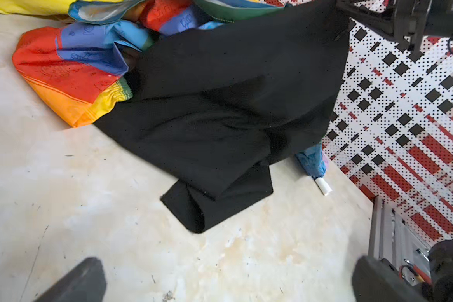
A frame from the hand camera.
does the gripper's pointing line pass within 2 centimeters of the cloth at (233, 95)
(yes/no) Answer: no
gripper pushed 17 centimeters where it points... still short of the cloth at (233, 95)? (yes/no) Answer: yes
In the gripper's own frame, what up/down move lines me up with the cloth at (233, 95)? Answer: down by 3.4 centimeters
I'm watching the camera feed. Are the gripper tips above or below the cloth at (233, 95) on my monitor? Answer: below
